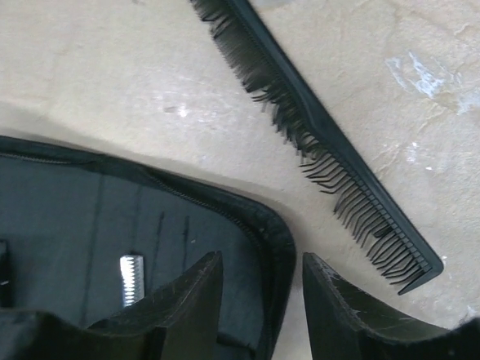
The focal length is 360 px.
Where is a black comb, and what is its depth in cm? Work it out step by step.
Position in the image: (368, 212)
Edges: (297, 150), (334, 122)
Size in the image = √((334 - 297)² + (150 - 122)²) = 46 px
True size ≈ 2.1 cm
Depth = focal length · true size / size in the image = 360 · 2.1 / 46 = 16.4 cm
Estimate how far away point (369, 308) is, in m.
0.085
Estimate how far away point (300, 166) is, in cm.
16.1
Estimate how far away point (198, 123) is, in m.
0.171
